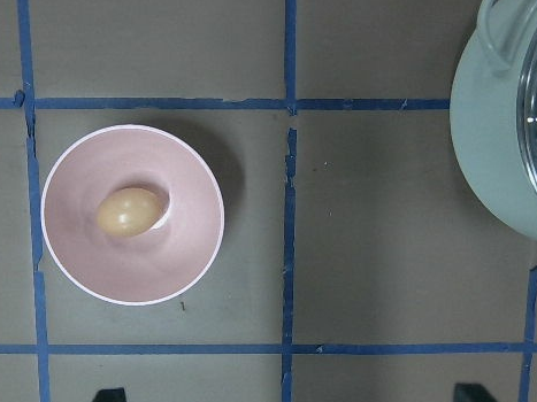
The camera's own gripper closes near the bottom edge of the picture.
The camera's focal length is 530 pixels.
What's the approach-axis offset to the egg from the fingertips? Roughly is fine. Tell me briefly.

About 308 mm, forward only.

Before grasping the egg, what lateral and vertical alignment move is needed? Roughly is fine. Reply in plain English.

113 mm to the left and 23 mm up, then it's aligned.

